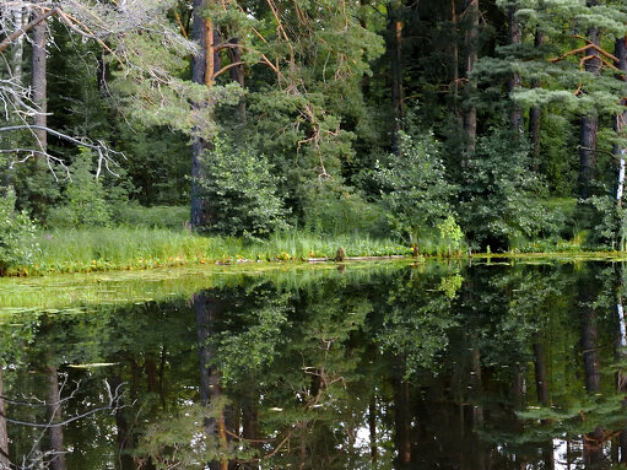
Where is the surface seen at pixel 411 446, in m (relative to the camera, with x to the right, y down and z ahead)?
(0.72, 1.56, 7.22)

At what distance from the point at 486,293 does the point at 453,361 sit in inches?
246

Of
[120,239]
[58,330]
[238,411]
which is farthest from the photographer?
[120,239]

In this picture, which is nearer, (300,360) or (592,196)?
(300,360)

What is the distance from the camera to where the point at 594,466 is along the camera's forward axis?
6419 millimetres

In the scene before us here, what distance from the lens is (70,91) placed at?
34.5 metres

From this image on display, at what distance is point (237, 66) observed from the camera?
86.8 feet

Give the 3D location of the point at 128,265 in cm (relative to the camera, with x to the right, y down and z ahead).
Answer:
(-388, 70, 2213)

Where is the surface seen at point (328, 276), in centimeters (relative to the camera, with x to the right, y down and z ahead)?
(32, 87, 2076)

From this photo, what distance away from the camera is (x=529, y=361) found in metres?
10.2

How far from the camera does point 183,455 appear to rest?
7.17 metres

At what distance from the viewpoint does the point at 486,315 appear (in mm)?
13583

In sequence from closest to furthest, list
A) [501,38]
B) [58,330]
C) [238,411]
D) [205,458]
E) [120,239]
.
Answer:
[205,458] < [238,411] < [58,330] < [120,239] < [501,38]

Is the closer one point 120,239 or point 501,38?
point 120,239

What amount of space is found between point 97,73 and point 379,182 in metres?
8.37

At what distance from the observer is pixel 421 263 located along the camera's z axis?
2397cm

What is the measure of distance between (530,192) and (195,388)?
1841cm

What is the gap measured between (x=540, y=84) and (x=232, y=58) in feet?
26.6

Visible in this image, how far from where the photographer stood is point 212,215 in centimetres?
2490

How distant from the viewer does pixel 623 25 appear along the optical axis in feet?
74.5

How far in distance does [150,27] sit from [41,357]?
9.36m

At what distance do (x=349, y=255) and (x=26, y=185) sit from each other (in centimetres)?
809

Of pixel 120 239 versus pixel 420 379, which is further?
pixel 120 239
